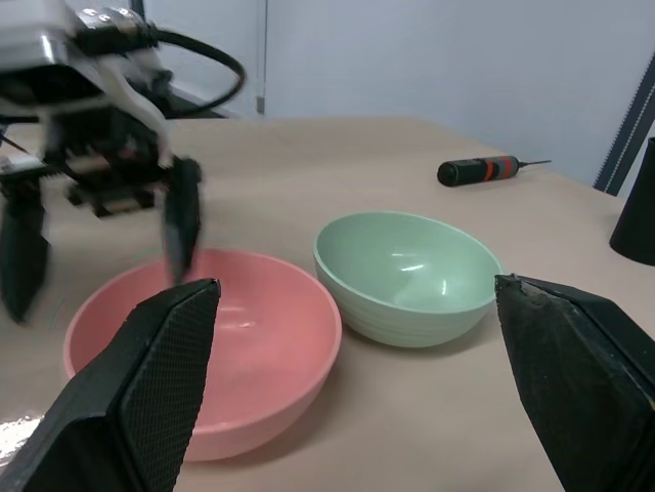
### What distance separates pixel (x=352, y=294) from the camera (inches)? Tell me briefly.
Looking through the camera, pixel (x=352, y=294) is about 9.8 inches away.

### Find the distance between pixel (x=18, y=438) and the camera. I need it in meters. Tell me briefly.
Pixel (x=18, y=438) has a depth from the camera of 0.196 meters.

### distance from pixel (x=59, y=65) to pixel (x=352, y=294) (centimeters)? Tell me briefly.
Measured point to point, pixel (x=59, y=65) and pixel (x=352, y=294) are 18.1 centimeters apart.

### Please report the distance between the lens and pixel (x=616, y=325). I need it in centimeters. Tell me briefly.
In this image, the depth of pixel (x=616, y=325) is roughly 6.8 centimeters.

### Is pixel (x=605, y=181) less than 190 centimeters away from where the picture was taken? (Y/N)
Y

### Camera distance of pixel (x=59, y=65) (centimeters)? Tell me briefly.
Pixel (x=59, y=65) is at a depth of 14.5 centimeters.

